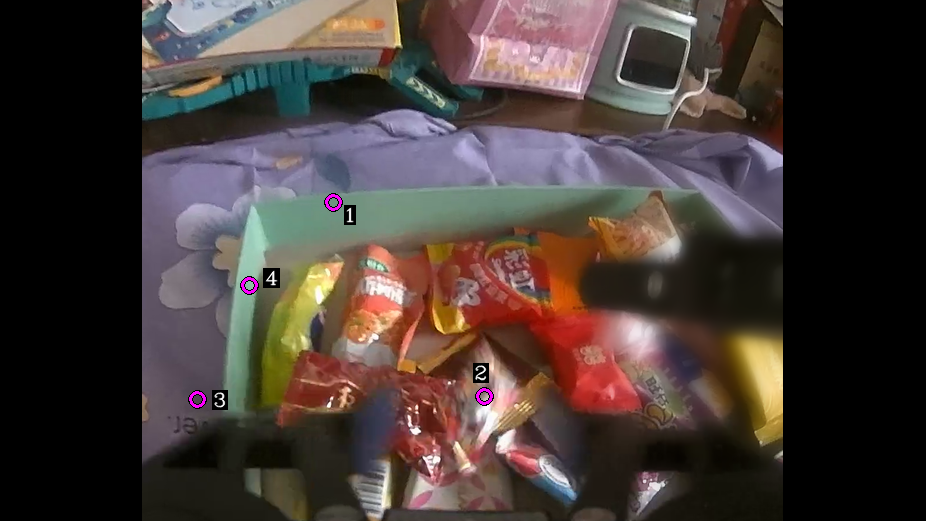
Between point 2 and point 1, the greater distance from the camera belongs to point 1.
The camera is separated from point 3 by 218 mm.
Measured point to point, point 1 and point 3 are 157 mm apart.
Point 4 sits 242 mm from the camera.
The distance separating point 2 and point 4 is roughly 154 mm.
